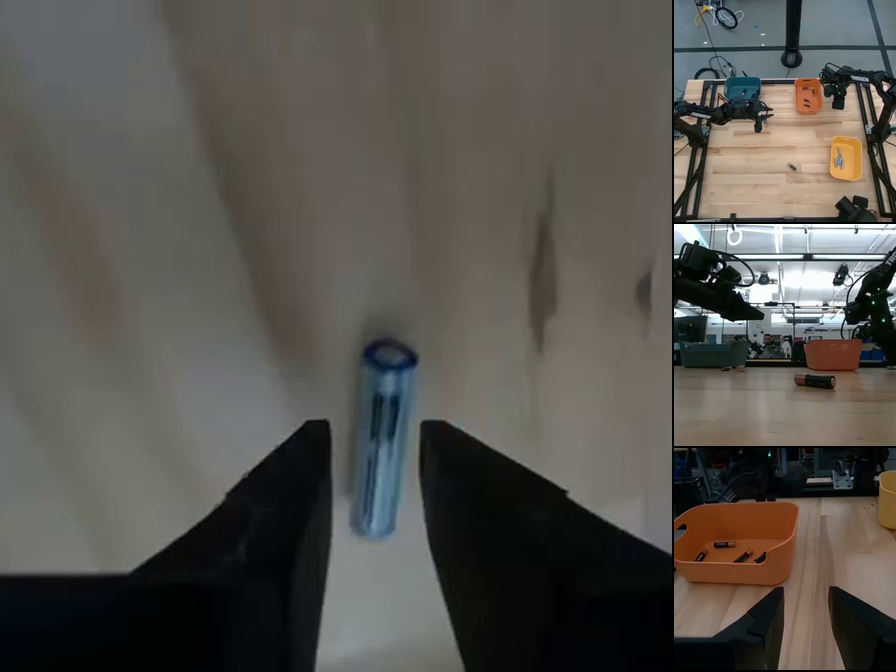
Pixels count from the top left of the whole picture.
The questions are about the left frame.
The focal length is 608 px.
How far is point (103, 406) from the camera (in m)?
0.117
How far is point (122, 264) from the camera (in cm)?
10.3
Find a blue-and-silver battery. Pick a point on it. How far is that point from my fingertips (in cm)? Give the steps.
Where the fingertips would meet: at (372, 443), depth ≈ 10.9 cm
Blue-and-silver battery: at (385, 430), depth ≈ 12.0 cm
Forward = object depth − fingertip depth = 12.0 − 10.9 = 1.1 cm
Right of the fingertips ≈ 0.4 cm
Down from the fingertips ≈ -0.1 cm
Distance = √(forward² + right² + down²) = √(1.1² + 0.4² + (-0.1)²) = 1.2 cm
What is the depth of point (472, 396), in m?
0.122
